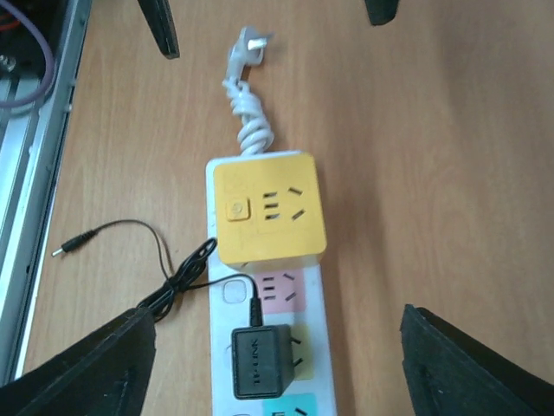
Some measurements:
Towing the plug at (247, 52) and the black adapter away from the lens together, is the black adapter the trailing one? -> yes
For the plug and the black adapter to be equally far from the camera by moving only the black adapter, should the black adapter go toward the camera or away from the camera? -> away from the camera
